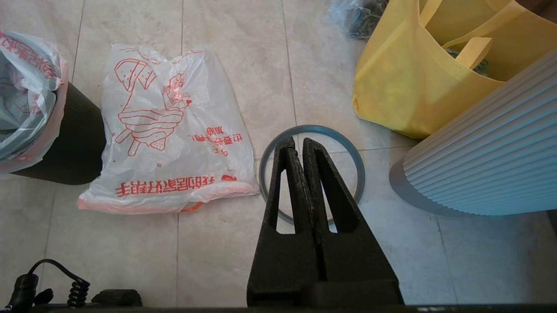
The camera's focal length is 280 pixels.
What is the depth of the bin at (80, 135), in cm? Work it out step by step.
Real size ≈ 19.0 cm
Edges: (51, 181), (98, 107)
Size in pixels = √((98 - 51)² + (181 - 107)²) = 88 px
Depth = focal length · real size / size in pixels = 280 · 19.0 / 88 = 60.5 cm
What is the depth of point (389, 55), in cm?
58.6
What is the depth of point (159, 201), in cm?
58.4
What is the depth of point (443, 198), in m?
0.54
